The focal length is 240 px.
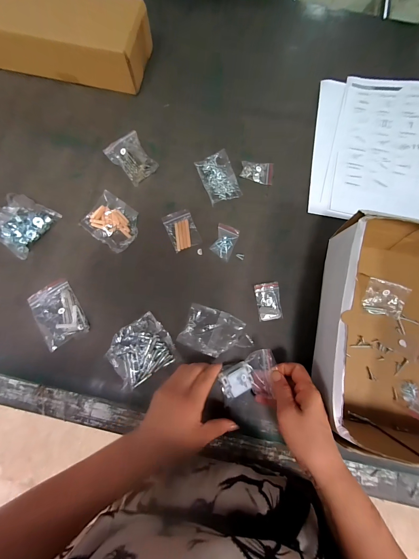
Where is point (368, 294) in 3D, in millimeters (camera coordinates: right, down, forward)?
(256, 24, 386)

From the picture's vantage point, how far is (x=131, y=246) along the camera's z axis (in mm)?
405

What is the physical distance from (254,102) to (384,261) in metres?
0.381

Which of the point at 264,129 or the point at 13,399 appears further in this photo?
the point at 264,129

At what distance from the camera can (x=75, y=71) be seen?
445mm

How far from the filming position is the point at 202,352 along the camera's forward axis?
1.177 ft

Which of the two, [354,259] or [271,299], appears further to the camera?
[271,299]

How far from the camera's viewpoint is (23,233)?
1.286 feet

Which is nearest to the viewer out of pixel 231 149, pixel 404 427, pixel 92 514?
pixel 92 514

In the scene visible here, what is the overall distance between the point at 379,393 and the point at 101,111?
682mm

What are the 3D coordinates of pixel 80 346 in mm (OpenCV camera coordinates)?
(-205, 106, 380)

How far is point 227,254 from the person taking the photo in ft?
1.333

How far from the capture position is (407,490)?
355 millimetres

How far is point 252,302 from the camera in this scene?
394 mm

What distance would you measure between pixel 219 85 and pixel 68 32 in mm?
300

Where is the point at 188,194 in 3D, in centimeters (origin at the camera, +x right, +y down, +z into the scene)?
(-3.8, -15.1, 42.6)

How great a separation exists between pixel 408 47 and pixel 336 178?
368mm

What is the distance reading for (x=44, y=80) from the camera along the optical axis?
468 millimetres

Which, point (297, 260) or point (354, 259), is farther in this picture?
point (297, 260)

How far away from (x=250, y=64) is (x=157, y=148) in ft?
0.868

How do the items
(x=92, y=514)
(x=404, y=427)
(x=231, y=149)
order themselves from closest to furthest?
(x=92, y=514) < (x=404, y=427) < (x=231, y=149)

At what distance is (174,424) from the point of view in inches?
11.26

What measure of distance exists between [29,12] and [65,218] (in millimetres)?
381
